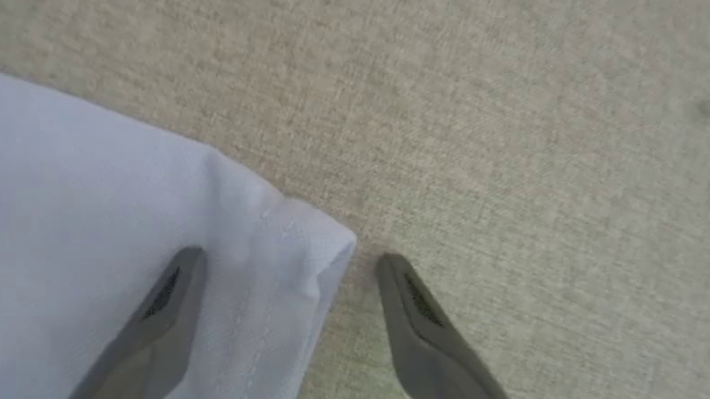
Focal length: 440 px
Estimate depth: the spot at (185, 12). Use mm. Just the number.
93
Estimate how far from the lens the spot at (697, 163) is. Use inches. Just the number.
5.5
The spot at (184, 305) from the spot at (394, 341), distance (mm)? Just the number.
43
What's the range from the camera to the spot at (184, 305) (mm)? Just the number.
81
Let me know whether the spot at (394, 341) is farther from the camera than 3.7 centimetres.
Yep
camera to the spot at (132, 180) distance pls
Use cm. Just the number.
8.8
